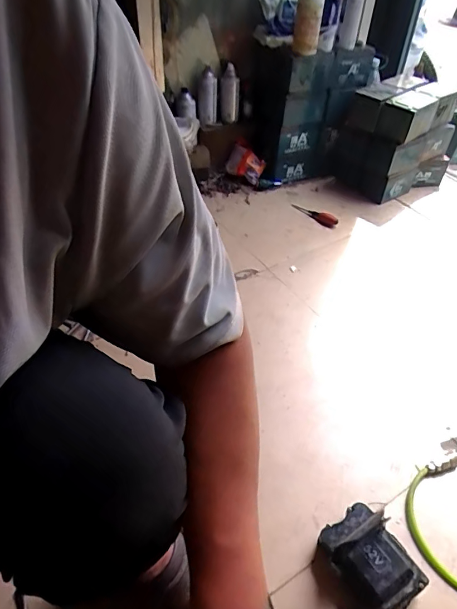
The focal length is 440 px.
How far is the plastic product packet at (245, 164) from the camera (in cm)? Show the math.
Edges: (229, 156), (262, 171)
Actual size across the line of sight ≈ 12.3 cm
Size in the image = sqrt((262 - 229)^2 + (171 - 156)^2) = 36 px
Depth = focal length * actual size / size in the image = 440 * 12.3 / 36 = 150.3 cm
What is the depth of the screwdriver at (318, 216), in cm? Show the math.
Edges: (292, 204), (337, 224)
Actual size across the line of sight ≈ 15.0 cm
Size in the image = sqrt((337 - 292)^2 + (224 - 204)^2) = 49 px
Depth = focal length * actual size / size in the image = 440 * 15.0 / 49 = 134.7 cm
